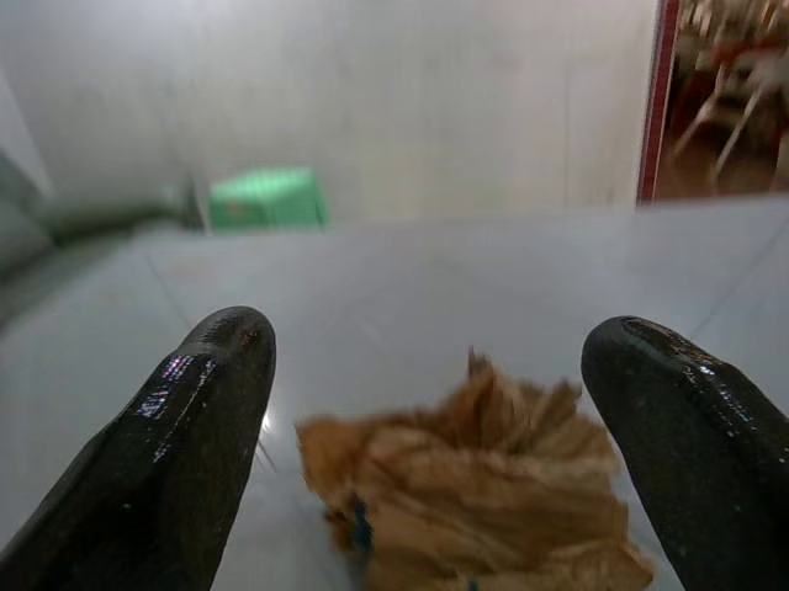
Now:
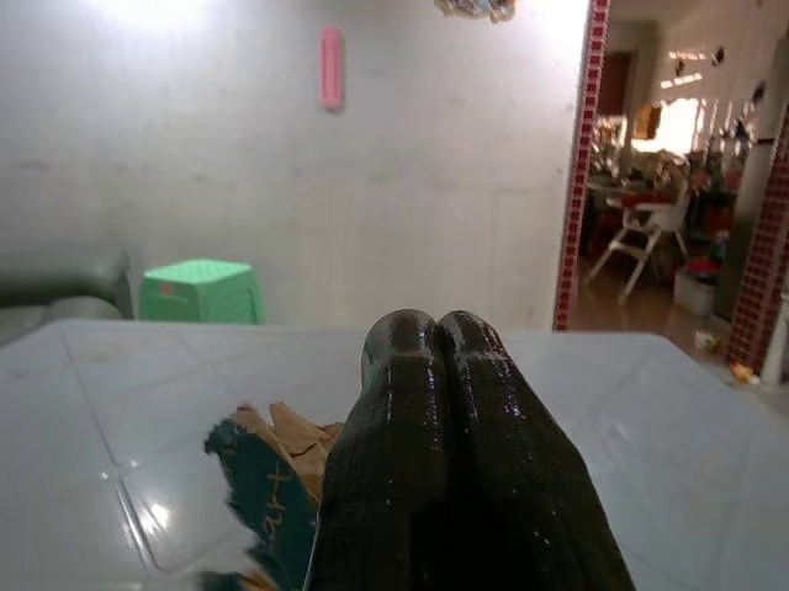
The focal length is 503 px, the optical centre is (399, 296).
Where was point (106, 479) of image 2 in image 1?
hidden
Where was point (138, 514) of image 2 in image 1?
hidden
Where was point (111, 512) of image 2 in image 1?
hidden
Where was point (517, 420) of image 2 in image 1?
on the gripper
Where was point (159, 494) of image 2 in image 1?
hidden
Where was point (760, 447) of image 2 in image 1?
out of view
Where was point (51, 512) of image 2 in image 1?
hidden
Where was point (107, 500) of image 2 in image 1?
hidden
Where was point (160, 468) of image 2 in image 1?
hidden
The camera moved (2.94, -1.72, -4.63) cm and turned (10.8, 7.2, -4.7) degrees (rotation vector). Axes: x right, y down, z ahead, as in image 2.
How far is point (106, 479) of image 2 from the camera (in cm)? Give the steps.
Match in image 1: hidden, so can't triangulate
Depth ≈ 34.3 cm
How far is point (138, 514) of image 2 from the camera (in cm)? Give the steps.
Match in image 1: hidden, so can't triangulate
Depth ≈ 31.1 cm
